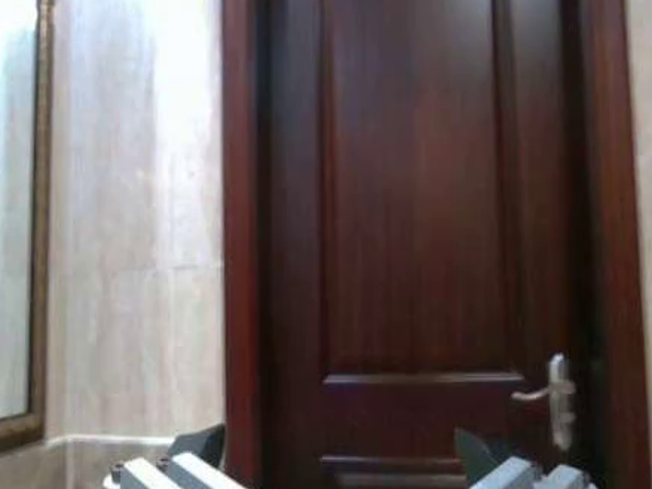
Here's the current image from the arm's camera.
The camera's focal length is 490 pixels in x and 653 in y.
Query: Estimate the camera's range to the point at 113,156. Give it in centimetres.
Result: 112.3 centimetres
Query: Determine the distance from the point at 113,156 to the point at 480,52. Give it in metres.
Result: 0.854 metres
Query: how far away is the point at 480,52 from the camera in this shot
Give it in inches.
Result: 43.3 inches
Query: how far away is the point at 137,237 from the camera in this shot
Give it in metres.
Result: 1.089 metres
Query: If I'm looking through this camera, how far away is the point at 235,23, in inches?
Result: 42.5 inches
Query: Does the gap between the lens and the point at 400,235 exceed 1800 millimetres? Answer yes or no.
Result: No
